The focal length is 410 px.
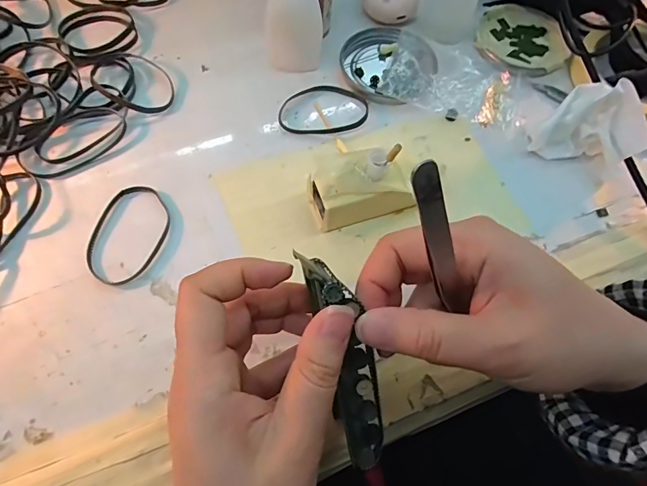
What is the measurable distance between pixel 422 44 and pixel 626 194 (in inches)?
7.78

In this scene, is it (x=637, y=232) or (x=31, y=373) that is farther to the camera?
(x=637, y=232)

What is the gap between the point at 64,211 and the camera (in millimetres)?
281

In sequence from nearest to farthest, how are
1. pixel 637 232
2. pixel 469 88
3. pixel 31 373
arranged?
pixel 31 373 < pixel 637 232 < pixel 469 88

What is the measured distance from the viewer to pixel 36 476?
209mm

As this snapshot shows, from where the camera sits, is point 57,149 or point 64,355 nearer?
point 64,355

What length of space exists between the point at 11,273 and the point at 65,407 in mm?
95

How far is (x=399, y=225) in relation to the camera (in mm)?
293

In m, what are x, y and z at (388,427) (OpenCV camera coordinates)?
(0.036, 0.104, 0.232)

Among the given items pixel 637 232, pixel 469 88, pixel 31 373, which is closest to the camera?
pixel 31 373

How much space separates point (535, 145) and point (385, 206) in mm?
144

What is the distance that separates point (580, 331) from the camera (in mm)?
165

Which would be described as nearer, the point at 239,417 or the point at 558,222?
the point at 239,417

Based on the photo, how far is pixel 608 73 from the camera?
0.356 metres

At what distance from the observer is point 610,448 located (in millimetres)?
188

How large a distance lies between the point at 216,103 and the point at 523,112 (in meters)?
0.245

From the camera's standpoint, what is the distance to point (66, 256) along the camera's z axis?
0.265 metres

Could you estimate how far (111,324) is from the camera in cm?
24.9

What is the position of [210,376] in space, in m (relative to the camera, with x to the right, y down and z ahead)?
(-0.043, 0.051, 0.158)

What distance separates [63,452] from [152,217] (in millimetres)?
143

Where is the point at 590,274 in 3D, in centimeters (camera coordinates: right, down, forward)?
(18.0, 2.2, 27.9)

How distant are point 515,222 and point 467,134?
0.256ft

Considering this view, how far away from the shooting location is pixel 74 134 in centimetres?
30.6
